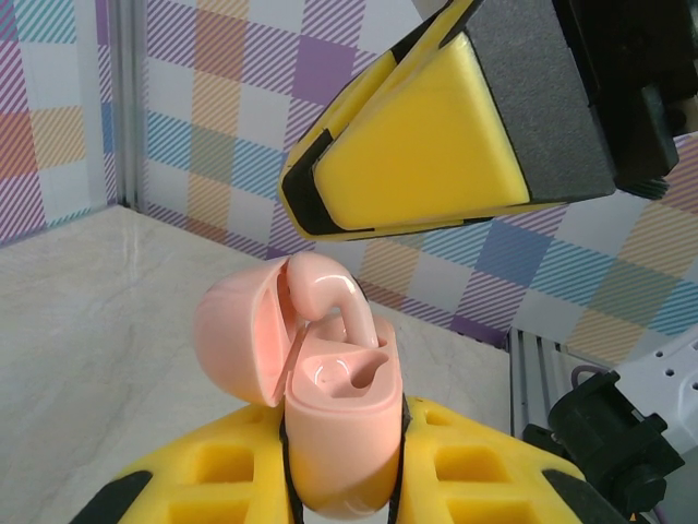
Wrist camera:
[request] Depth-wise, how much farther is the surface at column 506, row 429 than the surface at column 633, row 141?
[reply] I'd say 15.3 in.
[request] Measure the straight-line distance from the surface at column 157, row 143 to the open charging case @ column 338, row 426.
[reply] It's about 32.5 in.
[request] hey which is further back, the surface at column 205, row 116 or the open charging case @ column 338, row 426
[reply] That would be the surface at column 205, row 116.
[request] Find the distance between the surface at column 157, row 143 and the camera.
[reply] Somewhere near 30.5 in.
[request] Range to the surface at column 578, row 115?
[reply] The camera is 3.6 in from the surface at column 578, row 115.
